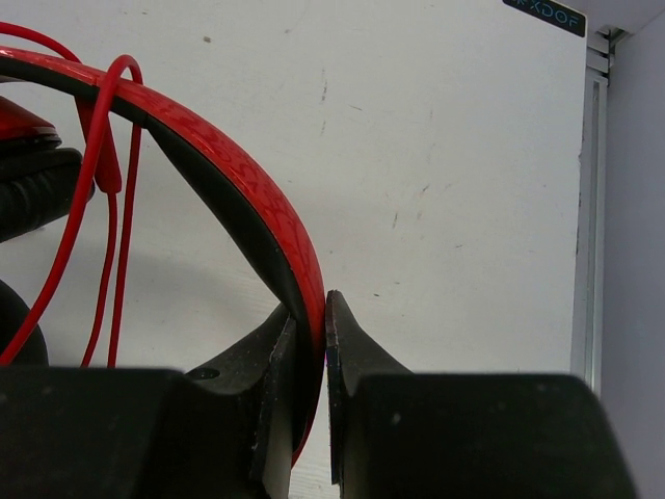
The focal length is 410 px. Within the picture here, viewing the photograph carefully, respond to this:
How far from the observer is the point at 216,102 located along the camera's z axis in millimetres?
345

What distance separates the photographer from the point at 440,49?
1.356 feet

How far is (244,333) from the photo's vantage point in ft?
1.011

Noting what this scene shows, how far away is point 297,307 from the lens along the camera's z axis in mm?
114

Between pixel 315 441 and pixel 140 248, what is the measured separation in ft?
0.638

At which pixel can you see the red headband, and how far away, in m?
[230, 147], 0.115 m

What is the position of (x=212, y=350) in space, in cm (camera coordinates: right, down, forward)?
(-8.9, 7.0, 30.0)

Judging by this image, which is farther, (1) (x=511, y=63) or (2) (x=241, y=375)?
(1) (x=511, y=63)

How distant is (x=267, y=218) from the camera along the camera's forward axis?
10.9 cm

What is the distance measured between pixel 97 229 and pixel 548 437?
0.333 meters

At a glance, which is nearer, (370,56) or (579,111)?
(370,56)

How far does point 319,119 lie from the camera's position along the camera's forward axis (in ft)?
1.193

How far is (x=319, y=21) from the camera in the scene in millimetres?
388

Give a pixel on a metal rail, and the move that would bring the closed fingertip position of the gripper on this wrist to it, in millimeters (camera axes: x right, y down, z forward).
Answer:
(592,207), offset (281, -68, 277)

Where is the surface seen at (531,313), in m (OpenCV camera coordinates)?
(0.181, 0.053, 0.368)

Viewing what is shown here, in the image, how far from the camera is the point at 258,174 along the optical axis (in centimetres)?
11.6

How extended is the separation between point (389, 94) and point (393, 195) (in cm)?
10.4

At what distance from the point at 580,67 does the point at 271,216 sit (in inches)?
19.59

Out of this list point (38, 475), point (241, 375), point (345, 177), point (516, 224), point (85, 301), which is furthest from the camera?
point (516, 224)
